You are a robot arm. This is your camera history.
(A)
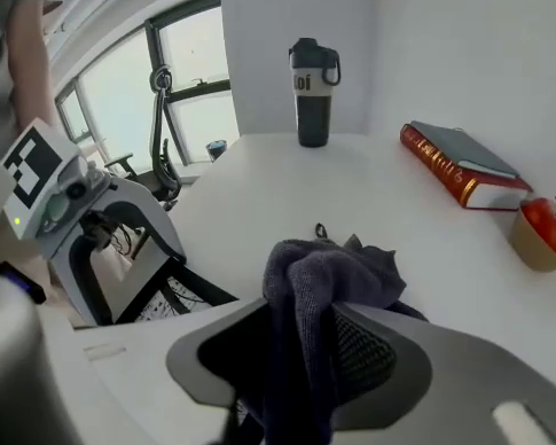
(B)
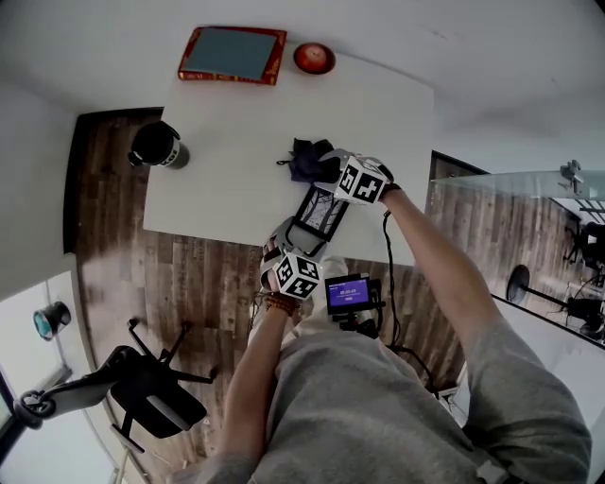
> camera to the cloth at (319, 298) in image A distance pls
9.7 cm.
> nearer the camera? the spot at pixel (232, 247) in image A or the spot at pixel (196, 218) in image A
The spot at pixel (232, 247) in image A.
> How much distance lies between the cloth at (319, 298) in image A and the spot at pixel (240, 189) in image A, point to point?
21.0 cm.
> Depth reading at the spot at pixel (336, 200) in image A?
21.9 cm.
